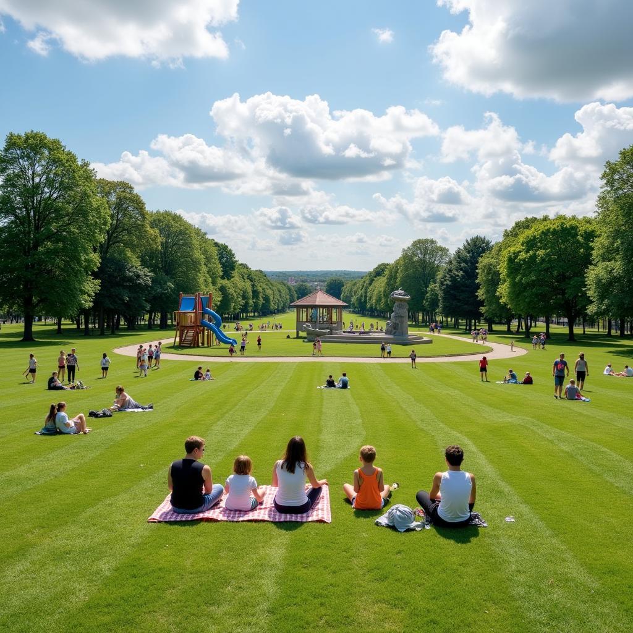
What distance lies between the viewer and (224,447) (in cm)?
1246

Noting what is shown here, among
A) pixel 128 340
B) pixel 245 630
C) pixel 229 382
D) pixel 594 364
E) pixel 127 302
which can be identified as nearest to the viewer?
pixel 245 630

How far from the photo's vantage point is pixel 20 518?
320 inches

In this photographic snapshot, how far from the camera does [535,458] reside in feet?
37.5

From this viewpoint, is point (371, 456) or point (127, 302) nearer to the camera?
point (371, 456)

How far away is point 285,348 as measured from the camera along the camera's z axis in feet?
157

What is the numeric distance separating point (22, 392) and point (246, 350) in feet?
82.3

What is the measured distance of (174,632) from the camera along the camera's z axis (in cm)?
544

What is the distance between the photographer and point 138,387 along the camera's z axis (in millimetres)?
23547

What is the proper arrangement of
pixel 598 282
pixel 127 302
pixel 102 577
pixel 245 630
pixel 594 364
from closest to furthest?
pixel 245 630
pixel 102 577
pixel 594 364
pixel 598 282
pixel 127 302

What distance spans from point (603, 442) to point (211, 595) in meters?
11.0

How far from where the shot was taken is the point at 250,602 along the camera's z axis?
594 centimetres

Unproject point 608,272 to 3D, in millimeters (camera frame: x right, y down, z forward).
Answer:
(24834, -3758, 42219)

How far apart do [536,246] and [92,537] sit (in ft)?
192

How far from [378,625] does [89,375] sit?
83.6 feet

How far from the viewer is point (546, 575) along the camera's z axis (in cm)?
657

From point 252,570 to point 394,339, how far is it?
46365mm

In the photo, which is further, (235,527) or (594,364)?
(594,364)

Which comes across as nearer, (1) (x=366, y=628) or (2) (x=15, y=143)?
(1) (x=366, y=628)

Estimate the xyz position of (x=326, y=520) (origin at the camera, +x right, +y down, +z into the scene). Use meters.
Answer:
(0.16, 3.35, 8.16)

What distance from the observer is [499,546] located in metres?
7.36

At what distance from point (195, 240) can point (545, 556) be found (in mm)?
76734

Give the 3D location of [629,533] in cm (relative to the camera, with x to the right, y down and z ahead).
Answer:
(490, 339, 778)
